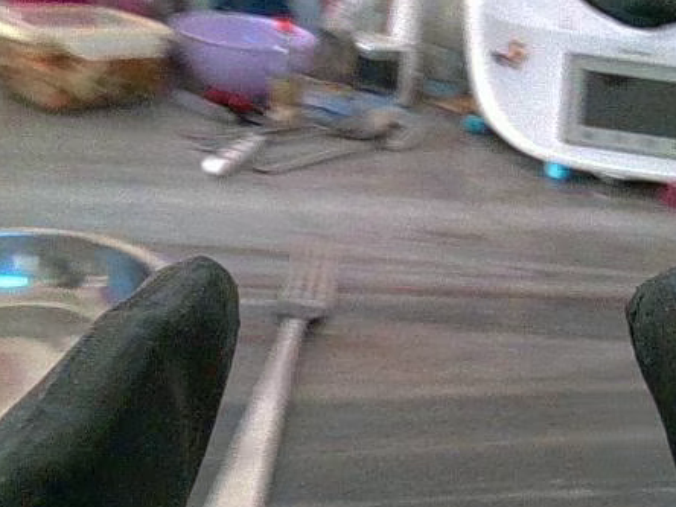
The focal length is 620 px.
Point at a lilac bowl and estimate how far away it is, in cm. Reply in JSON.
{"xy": [232, 52], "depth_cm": 55.5}
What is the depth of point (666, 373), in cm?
8.9
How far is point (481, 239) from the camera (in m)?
0.380
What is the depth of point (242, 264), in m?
0.315
